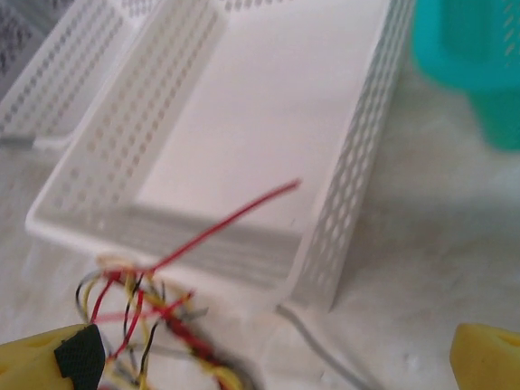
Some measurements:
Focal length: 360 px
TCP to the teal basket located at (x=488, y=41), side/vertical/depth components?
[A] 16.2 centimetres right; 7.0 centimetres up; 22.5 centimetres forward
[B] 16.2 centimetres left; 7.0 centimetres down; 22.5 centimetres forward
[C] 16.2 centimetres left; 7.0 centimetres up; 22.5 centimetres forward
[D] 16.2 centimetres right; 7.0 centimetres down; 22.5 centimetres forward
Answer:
[A] 16.2 centimetres right; 7.0 centimetres up; 22.5 centimetres forward
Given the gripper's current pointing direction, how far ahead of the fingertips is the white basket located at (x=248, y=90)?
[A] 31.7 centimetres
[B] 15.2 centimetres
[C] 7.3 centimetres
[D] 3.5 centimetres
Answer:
[A] 31.7 centimetres
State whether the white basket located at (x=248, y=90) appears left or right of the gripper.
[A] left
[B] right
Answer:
[A] left
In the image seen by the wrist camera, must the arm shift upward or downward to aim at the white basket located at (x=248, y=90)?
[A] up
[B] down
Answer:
[A] up
